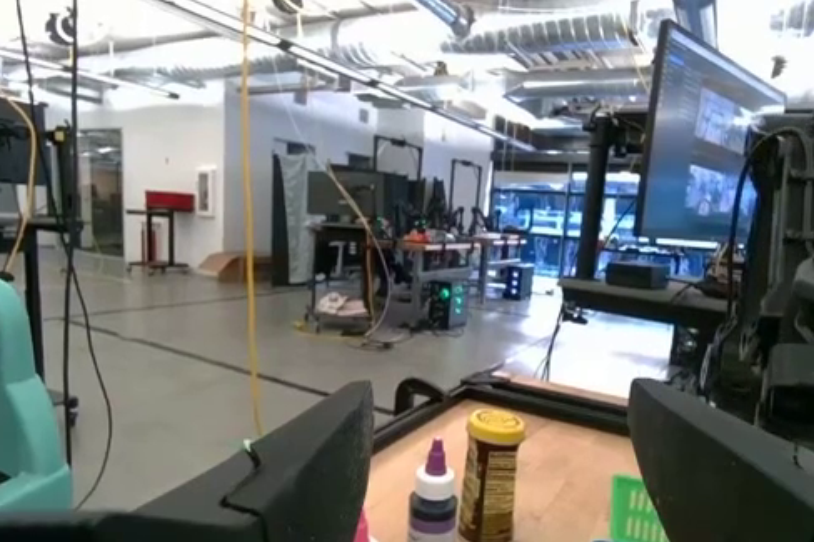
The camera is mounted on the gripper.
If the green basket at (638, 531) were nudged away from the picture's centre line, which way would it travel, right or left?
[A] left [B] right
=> B
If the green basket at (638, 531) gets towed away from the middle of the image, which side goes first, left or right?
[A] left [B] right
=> B
